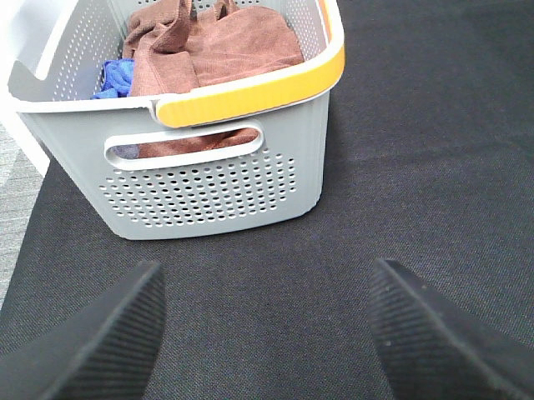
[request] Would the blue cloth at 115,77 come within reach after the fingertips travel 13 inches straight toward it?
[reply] no
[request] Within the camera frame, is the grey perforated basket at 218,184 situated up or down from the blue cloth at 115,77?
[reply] down
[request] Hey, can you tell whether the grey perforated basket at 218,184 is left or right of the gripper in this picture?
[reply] left
